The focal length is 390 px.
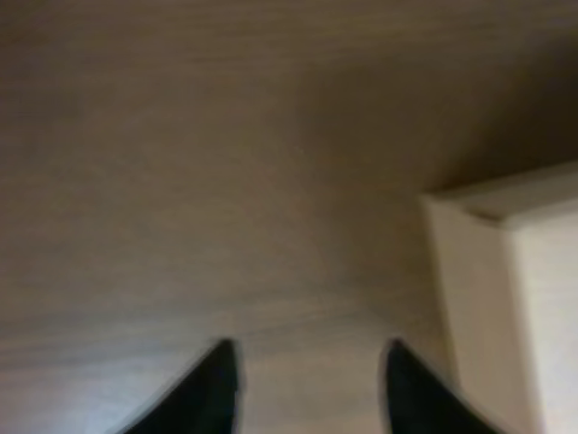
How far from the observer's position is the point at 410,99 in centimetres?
22.6

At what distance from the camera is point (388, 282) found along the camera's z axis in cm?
23.9

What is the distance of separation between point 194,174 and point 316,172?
2.85 inches

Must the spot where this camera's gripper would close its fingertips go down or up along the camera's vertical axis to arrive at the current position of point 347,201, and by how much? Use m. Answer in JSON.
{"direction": "up", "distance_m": 0.043}

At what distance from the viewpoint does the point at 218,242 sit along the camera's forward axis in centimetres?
24.2

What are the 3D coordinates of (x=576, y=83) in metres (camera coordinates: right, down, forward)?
(0.171, -0.079, 0.219)

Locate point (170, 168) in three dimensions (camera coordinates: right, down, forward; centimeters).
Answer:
(-7.0, -2.9, 23.8)

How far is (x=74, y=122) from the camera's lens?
0.781ft

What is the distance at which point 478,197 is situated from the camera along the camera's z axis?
215 mm

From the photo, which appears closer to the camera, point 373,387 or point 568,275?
point 568,275

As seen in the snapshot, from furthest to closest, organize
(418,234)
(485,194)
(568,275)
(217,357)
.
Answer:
(418,234), (485,194), (568,275), (217,357)

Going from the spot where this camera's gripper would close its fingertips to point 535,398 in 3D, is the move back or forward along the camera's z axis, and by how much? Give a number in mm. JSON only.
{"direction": "forward", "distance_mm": 43}

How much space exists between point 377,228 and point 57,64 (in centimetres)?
21.1

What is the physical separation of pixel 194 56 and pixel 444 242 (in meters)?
0.182

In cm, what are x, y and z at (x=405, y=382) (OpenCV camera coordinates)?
(2.1, 3.0, 6.9)

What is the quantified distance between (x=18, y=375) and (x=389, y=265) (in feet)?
0.803

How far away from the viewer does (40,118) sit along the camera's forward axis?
23.9 cm

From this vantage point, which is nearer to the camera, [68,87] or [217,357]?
[217,357]

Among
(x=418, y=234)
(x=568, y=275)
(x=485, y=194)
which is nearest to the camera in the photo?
(x=568, y=275)

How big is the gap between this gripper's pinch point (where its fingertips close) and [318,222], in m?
0.146

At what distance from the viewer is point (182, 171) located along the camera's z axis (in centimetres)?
23.8

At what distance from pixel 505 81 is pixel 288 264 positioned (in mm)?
169

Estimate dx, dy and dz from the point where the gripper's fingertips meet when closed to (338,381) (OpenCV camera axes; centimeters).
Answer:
(2.6, 7.1, 15.3)

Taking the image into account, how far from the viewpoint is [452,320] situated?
0.778 ft

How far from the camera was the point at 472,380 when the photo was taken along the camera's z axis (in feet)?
0.719

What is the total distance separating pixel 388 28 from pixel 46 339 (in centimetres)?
28.2

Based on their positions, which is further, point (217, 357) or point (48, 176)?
point (48, 176)
